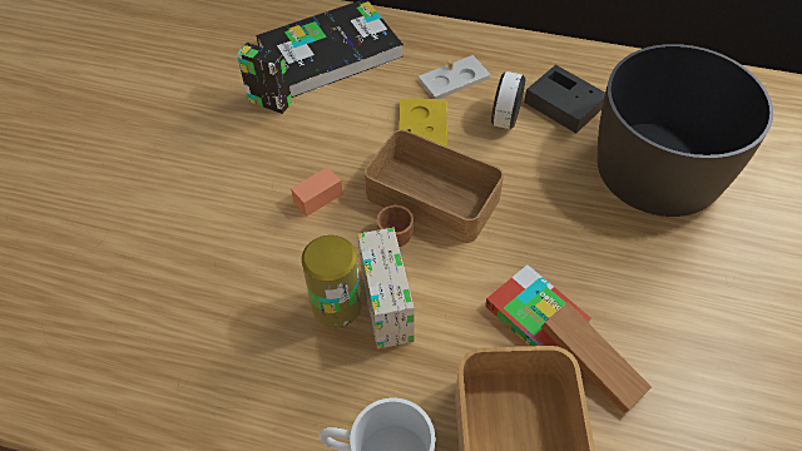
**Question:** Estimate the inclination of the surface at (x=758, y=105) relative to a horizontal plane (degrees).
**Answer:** 88

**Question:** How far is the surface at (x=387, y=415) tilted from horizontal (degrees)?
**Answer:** 89

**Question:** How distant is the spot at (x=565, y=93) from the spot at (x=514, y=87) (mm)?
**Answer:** 114

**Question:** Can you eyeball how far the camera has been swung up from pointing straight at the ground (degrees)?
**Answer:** 36

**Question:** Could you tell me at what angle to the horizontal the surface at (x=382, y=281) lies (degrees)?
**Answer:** 0

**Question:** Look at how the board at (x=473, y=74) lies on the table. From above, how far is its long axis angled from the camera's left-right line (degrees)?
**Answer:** 29

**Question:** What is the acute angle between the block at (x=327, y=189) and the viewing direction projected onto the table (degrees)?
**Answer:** 52

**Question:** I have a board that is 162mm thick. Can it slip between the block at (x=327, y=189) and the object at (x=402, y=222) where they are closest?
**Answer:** No.

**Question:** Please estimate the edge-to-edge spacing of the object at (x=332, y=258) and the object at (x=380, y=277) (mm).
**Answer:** 8

